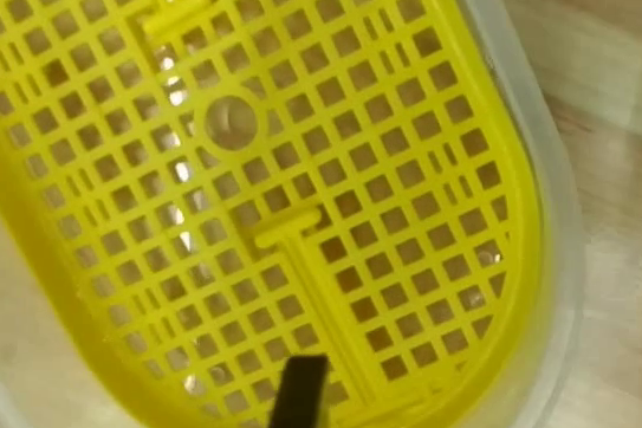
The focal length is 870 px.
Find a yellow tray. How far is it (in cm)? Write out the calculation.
Position in the image: (199, 54)
Opposite edges: (13, 234), (468, 29)
Size in the image = √((468 − 13)² + (234 − 29)²) = 499 px
True size ≈ 16.3 cm
Depth = focal length × true size ÷ size in the image = 870 × 16.3 ÷ 499 = 28.4 cm
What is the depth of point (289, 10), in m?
0.261
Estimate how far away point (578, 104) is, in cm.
27.0
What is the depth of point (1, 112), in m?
0.286
